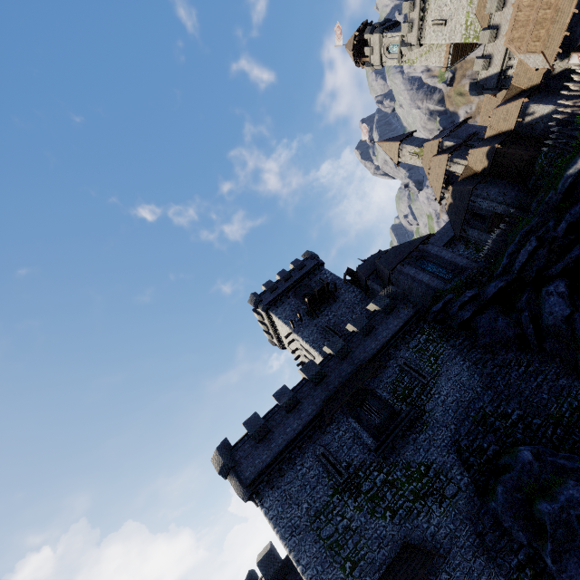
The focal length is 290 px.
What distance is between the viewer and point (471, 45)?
153 ft

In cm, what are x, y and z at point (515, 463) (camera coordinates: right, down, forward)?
(1241, 957, 1598)

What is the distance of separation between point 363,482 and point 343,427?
355cm

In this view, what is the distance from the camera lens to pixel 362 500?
59.9 ft

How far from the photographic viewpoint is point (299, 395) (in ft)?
75.5

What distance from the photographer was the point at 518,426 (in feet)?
60.5

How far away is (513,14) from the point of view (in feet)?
81.1

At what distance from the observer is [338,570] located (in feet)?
54.0

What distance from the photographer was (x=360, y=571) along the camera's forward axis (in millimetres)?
16250

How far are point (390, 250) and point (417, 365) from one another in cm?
1488

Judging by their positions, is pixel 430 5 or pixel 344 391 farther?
pixel 430 5

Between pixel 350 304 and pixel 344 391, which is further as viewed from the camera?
pixel 350 304

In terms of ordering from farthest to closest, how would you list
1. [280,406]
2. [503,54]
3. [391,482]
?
[503,54] → [280,406] → [391,482]

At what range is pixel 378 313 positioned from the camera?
1037 inches

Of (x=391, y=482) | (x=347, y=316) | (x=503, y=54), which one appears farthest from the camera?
(x=503, y=54)

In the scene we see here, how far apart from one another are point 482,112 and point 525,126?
97.2ft

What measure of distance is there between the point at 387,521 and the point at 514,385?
12.5 m

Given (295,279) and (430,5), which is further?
(430,5)

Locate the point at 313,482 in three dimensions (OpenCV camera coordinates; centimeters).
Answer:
(155, 1289, 1941)

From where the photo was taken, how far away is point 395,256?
31.3m

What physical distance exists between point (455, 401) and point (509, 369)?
468 cm

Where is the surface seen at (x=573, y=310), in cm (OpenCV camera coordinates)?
(1894, 136, 1939)

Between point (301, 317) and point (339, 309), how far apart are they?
474 cm
